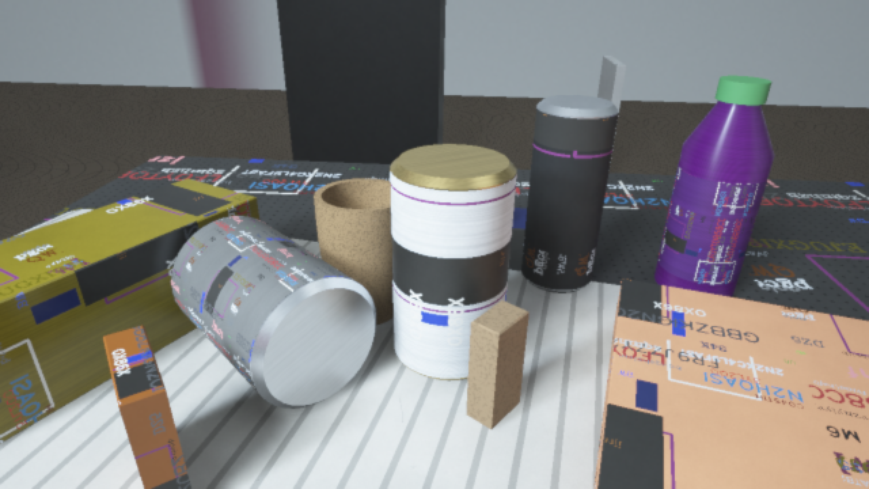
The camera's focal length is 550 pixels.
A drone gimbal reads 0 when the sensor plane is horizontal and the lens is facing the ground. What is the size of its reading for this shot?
Roughly 64 degrees.
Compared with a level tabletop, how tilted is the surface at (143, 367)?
Roughly 0 degrees.
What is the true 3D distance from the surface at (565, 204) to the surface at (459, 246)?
Roughly 12.5 cm.
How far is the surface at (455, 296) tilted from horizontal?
Roughly 90 degrees.
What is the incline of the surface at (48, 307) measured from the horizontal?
Roughly 90 degrees.
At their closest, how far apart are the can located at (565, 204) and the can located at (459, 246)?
Roughly 6.5 cm.
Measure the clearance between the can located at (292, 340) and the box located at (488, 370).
Roughly 5.8 cm.
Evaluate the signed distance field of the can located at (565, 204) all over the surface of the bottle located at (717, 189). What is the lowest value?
Roughly 5.0 cm.
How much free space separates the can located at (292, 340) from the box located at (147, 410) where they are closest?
Roughly 3.3 cm.
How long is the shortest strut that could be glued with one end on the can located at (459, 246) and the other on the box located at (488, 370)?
Roughly 1.2 cm.
